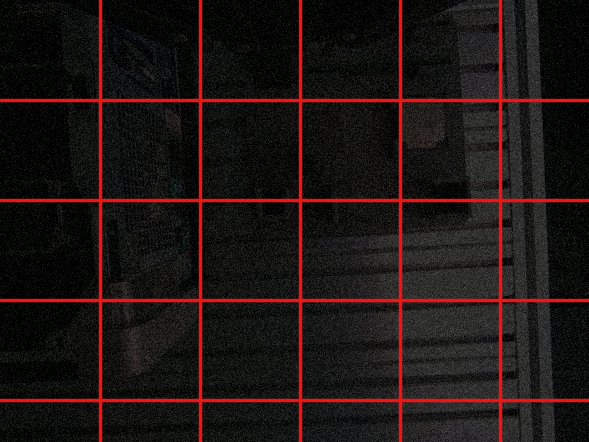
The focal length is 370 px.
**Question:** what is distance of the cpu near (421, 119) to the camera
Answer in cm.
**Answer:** 35.1 cm.

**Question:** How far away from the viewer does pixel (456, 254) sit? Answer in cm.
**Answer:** 37.7 cm.

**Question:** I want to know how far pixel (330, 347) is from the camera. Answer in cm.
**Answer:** 38.2 cm.

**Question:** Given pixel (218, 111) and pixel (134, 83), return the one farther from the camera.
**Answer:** Pixel (218, 111).

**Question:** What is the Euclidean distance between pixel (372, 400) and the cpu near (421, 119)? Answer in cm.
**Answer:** 29.2 cm.

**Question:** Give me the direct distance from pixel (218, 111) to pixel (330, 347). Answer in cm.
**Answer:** 27.1 cm.

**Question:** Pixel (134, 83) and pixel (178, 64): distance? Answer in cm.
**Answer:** 11.0 cm.

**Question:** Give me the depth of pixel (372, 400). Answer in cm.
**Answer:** 38.3 cm.

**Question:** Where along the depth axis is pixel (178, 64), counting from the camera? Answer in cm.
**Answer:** 35.9 cm.

